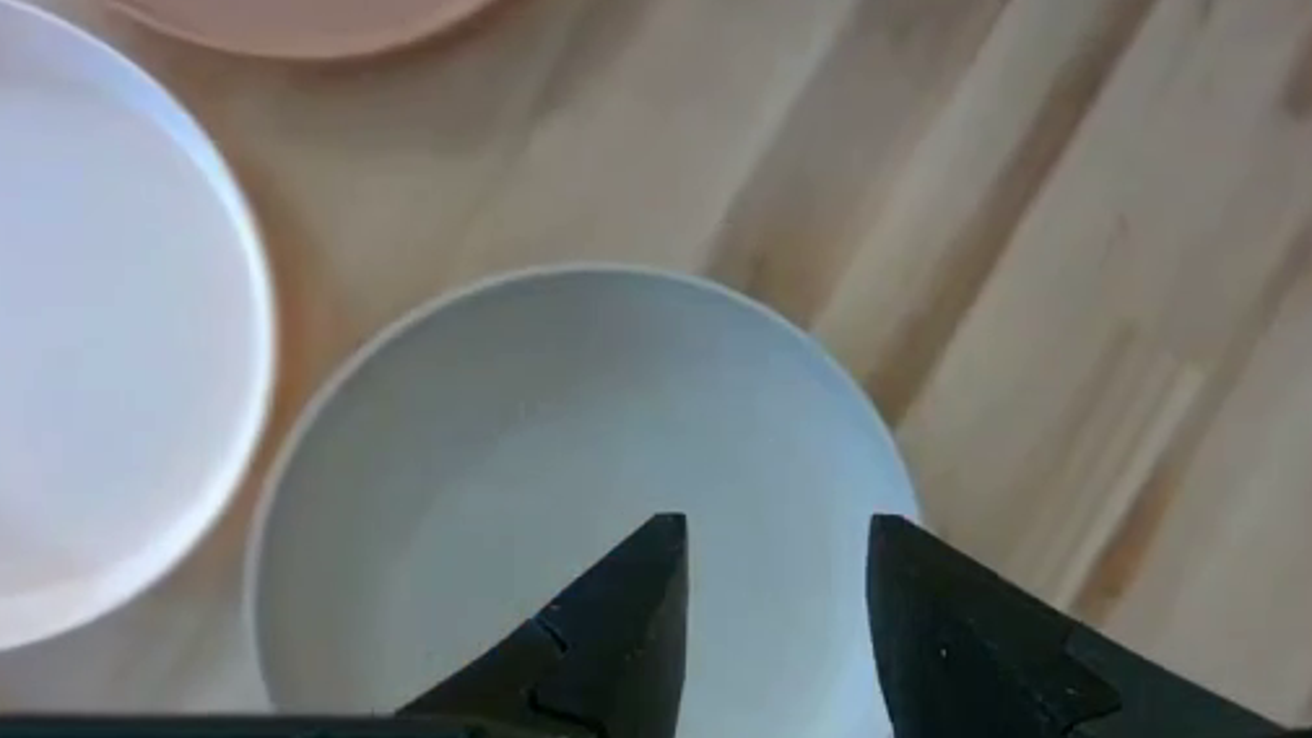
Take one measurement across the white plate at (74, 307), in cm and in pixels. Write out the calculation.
Physical size: about 17.3 cm
Edges: (74, 29), (74, 624)
Apparent size = 624 - 29 = 595 px
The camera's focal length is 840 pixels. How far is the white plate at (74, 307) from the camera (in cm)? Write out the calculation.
Distance = focal length * physical size / apparent size = 840 * 17.3 / 595 = 24.4 cm
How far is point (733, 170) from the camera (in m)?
0.28
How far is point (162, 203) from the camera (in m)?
0.25
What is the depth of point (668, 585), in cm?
8.4
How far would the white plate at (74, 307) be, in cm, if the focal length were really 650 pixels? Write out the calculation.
Distance = focal length * physical size / apparent size = 650 * 17.3 / 595 = 18.9 cm
